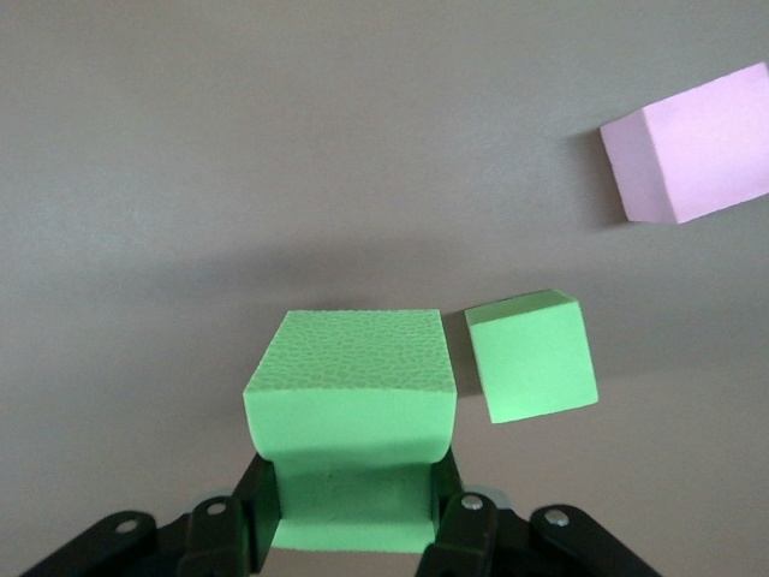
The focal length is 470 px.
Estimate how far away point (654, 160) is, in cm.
23.9
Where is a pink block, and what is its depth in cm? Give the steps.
Location: (697, 144)
Opposite edges: (680, 92), (720, 209)
Size in pixels = √((720 - 680)² + (209 - 92)²) = 124 px
True size ≈ 6.2 cm
Depth = focal length × true size / size in pixels = 470 × 6.2 / 124 = 23.5 cm
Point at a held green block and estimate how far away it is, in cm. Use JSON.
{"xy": [350, 374], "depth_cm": 13.6}
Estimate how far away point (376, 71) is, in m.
0.29
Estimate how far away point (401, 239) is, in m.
0.31
